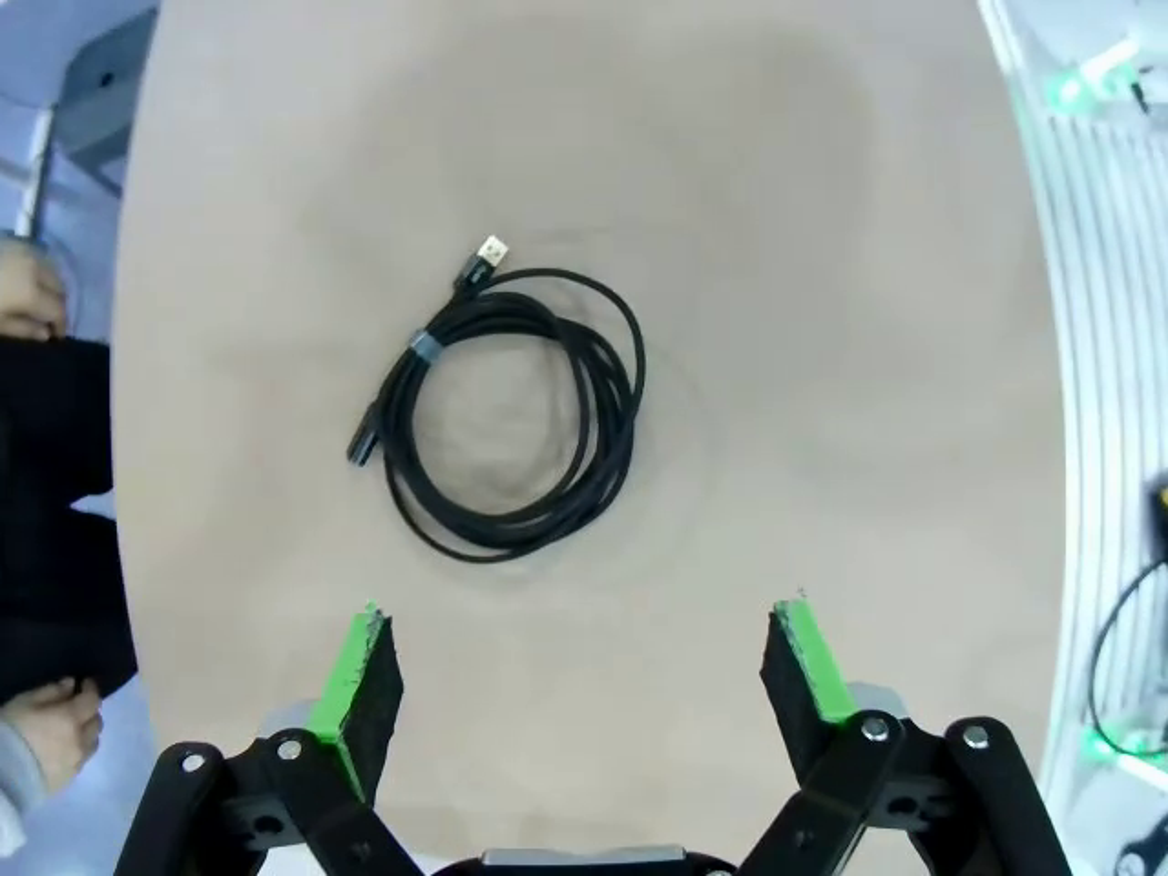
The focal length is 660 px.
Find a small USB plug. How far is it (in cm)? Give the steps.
Pixel: (480, 265)
Edge pixels: (460, 295), (499, 239)
Size in the image = √((499 - 460)² + (295 - 239)²) = 68 px
True size ≈ 3.6 cm
Depth = focal length × true size / size in the image = 660 × 3.6 / 68 = 34.9 cm
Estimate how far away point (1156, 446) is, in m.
0.463
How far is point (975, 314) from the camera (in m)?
0.331
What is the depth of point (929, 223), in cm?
33.1
